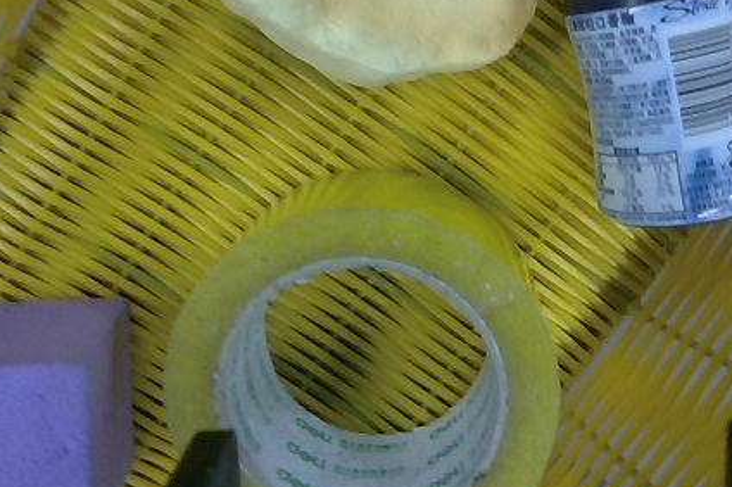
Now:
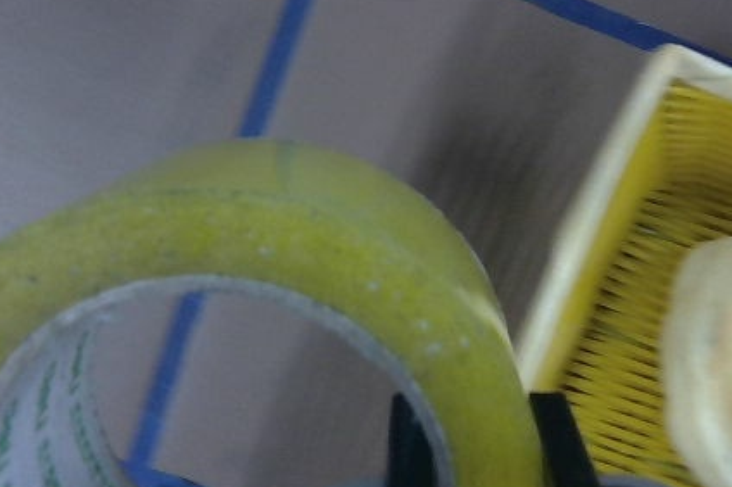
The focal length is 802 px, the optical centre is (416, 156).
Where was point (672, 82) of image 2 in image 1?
out of view
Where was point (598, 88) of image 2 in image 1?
out of view
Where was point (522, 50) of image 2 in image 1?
out of view
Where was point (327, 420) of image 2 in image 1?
out of view
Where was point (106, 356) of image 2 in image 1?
out of view
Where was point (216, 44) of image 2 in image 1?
out of view
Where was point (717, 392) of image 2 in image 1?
out of view
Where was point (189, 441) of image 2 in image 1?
out of view
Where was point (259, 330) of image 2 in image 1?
out of view
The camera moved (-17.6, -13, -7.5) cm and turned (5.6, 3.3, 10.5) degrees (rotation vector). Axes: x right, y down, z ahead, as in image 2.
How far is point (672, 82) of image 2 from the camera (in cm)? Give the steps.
In image 1: out of view, so can't triangulate
Depth ≈ 26.5 cm
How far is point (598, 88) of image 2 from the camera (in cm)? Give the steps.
In image 1: out of view, so can't triangulate
Depth ≈ 31.7 cm
